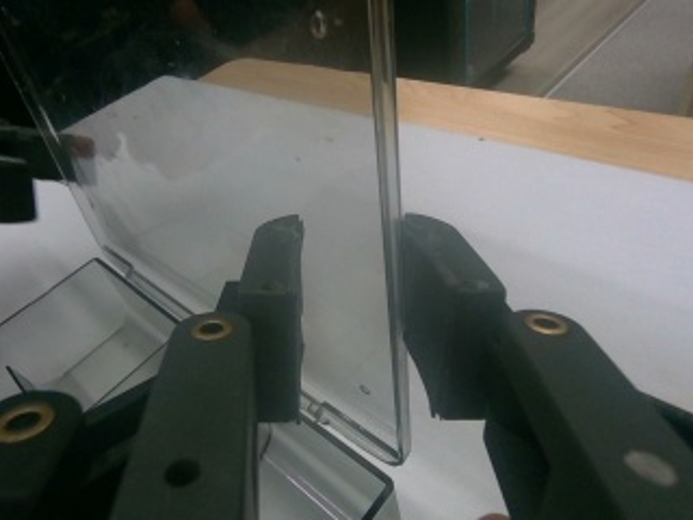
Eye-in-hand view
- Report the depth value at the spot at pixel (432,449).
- 6.8 in
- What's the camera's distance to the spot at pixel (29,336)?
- 8.2 in
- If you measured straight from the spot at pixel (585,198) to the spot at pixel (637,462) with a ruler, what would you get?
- 9.3 in
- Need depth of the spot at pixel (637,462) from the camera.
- 1.9 in
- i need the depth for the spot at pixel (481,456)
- 6.7 in
